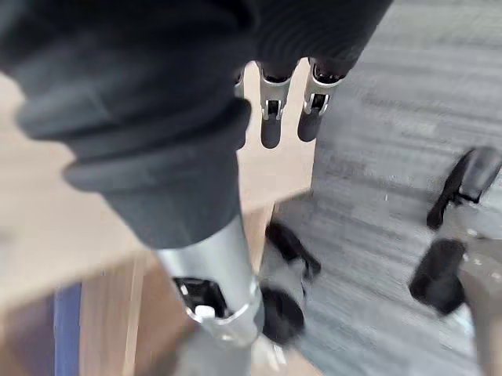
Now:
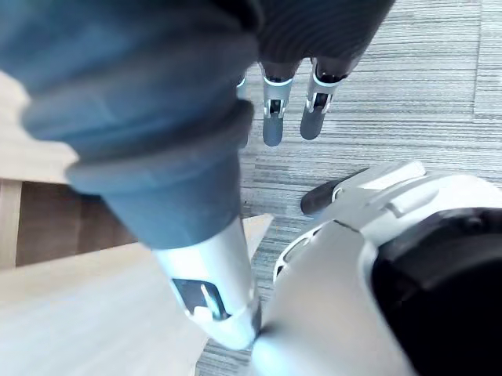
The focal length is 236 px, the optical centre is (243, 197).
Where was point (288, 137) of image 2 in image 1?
[366, 150]
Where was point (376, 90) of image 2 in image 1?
[485, 114]
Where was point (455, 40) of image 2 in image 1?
out of view
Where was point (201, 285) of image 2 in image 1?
on the gripper
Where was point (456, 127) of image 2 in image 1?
out of view
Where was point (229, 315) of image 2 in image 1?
on the gripper
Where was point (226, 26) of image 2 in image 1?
on the gripper
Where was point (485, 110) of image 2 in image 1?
out of view
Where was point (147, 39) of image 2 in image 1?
on the gripper
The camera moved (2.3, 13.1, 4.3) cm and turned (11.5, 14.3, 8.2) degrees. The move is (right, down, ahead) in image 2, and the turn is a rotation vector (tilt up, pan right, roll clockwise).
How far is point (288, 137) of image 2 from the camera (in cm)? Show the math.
In image 1: (366, 150)
Lens distortion: small
Without the rotation = (366, 150) rotated by (-11.5, -14.3, -8.2) degrees = (293, 189)
Shift in y = 189 - 137 = 52 px
Pixels from centre = 189 - 197 = -8 px
Depth = (focal length * move down - pixels from centre * move ahead) / shift = (236 * 13.1 - (-8) * 4.3) / 52 = (3091.6 - (-34.4)) / 52 = 3126 / 52 = 60.1 cm
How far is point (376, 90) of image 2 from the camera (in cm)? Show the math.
In image 1: (485, 114)
Lens distortion: too large to triangulate
Estimated depth: about 54.6 cm
